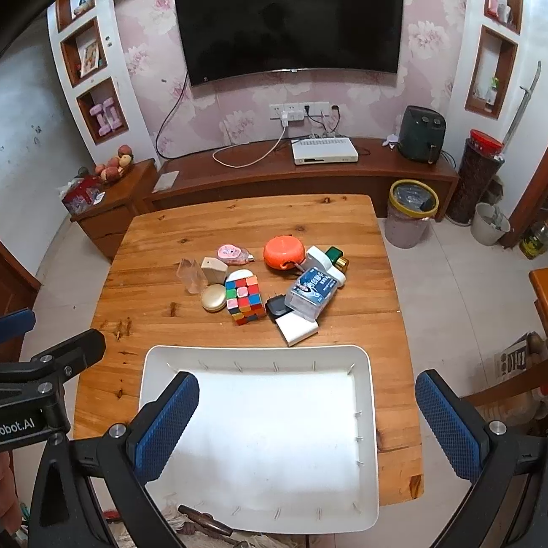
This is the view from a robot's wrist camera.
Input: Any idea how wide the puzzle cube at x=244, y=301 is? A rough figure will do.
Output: Approximately 55mm
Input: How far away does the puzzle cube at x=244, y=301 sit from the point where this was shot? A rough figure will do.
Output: Approximately 395mm
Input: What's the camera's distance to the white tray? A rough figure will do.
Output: Approximately 330mm
